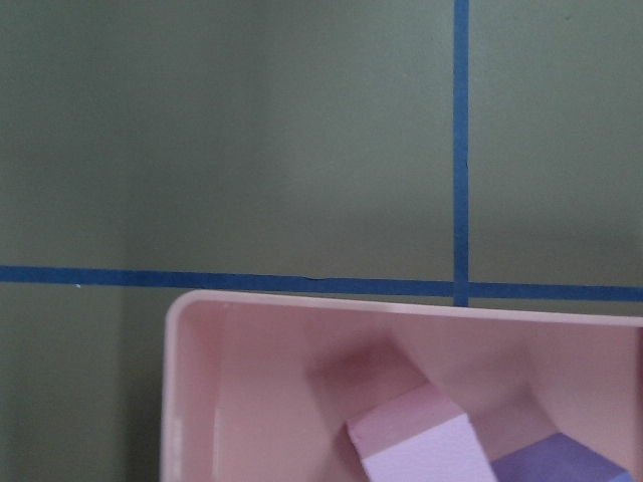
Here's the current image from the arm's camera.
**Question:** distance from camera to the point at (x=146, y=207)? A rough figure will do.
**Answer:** The camera is 29 centimeters from the point at (x=146, y=207).

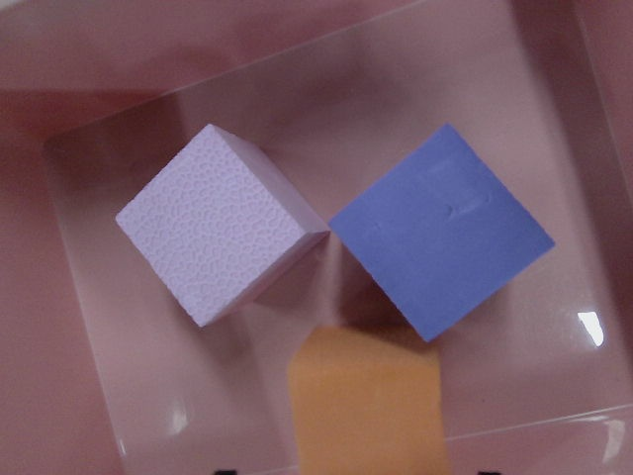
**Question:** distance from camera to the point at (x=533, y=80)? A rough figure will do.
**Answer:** The camera is 23 centimeters from the point at (x=533, y=80).

